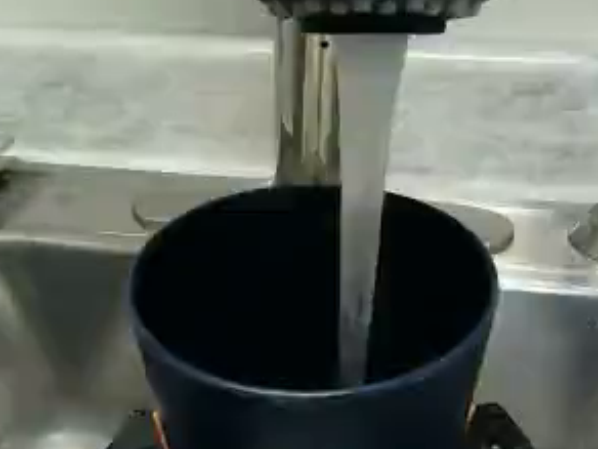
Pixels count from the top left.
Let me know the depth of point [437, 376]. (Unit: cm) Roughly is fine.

7 cm.

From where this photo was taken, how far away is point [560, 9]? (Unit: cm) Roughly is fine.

35 cm.

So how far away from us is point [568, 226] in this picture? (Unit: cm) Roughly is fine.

33 cm.

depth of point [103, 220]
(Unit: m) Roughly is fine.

0.35 m.

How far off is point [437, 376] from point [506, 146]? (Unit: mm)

334 mm.

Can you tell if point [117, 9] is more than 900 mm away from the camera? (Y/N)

N.

